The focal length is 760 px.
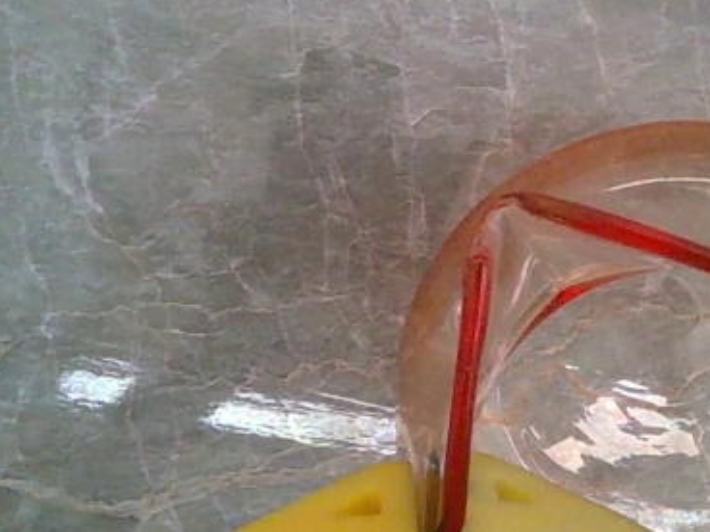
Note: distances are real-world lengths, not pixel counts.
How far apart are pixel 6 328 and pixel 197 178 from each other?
4.9 cm

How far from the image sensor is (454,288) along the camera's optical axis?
0.162 metres

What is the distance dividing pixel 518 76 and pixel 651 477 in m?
0.098

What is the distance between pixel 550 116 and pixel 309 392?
78 mm

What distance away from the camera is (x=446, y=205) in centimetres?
15.9

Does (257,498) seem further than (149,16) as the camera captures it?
Yes

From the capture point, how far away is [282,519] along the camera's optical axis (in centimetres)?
7.8

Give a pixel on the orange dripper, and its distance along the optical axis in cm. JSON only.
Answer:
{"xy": [693, 372], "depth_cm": 16.8}

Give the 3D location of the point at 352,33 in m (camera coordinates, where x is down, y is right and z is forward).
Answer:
(-0.047, 0.000, 0.151)

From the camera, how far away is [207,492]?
171 mm

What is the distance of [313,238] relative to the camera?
0.523 feet

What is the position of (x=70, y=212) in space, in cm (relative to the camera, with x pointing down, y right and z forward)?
(-1.1, -5.6, 15.7)

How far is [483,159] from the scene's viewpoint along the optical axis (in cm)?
15.7

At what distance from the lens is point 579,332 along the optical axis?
0.542 ft

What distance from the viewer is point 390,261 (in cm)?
16.1

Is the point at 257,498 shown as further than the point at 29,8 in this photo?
Yes

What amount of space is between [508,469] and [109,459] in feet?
0.353
